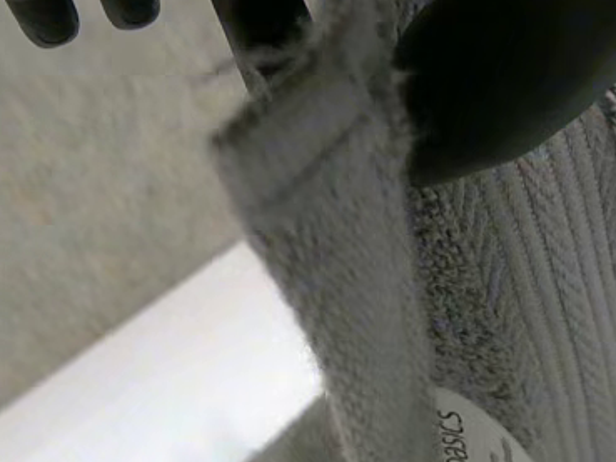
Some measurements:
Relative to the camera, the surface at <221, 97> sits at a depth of 69.1 centimetres.
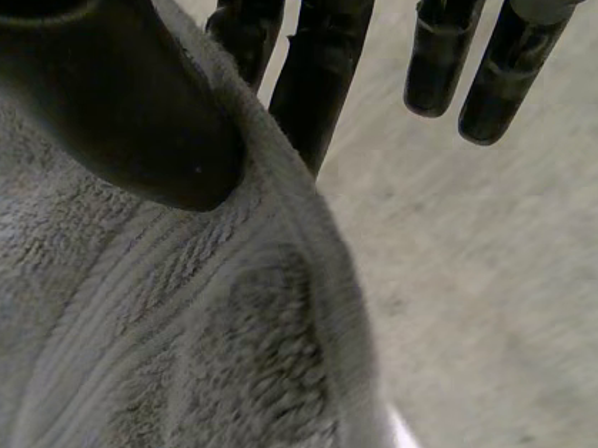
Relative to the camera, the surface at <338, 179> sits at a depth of 74.3 centimetres.
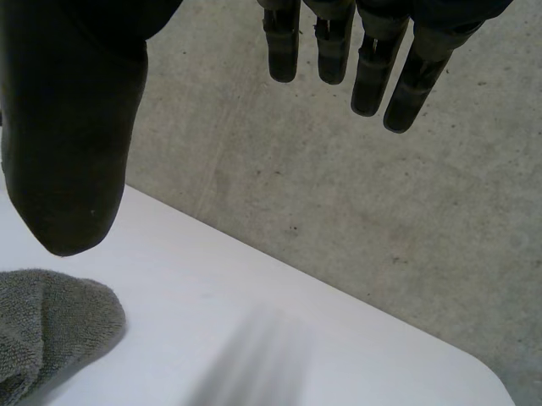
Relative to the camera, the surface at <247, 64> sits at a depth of 64.8 centimetres.
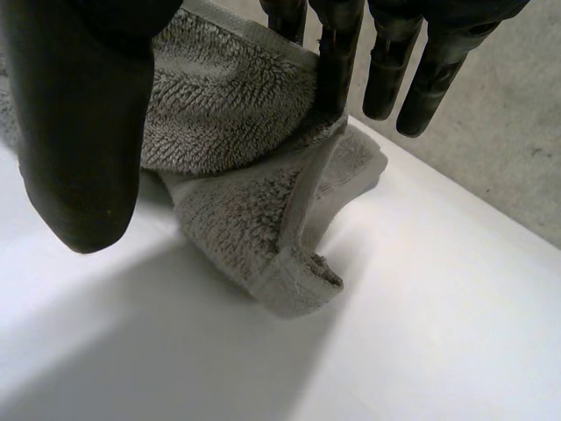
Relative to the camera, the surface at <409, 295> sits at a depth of 32.5 centimetres.
